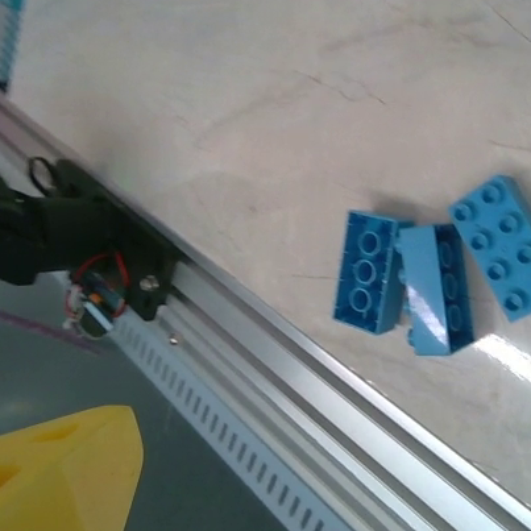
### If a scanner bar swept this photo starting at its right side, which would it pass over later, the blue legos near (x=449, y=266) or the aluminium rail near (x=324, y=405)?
The aluminium rail.

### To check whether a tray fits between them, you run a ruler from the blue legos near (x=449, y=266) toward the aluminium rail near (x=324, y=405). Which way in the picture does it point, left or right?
Left.

